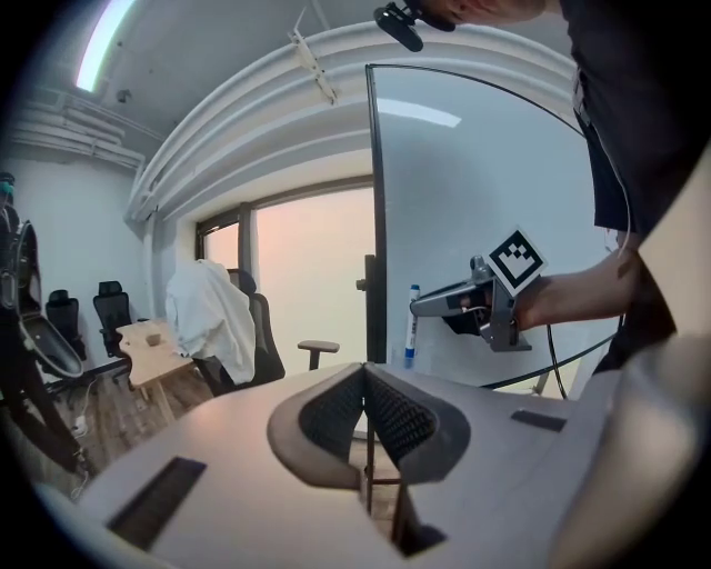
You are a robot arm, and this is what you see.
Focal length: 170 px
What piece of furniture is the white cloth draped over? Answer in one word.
Chair
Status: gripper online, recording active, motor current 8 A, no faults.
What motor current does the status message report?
8 A
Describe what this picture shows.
A fisheye view of a room where a person uses a gripper device with a square black-and-white tag near a marker at a whiteboard, with office chairs and a small wooden table in the background.
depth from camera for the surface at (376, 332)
12 inches.
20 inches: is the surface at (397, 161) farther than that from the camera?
No.
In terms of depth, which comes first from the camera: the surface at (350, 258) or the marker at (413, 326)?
The marker at (413, 326).
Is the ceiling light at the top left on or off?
The ceiling light is on.
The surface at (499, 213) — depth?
11 inches.
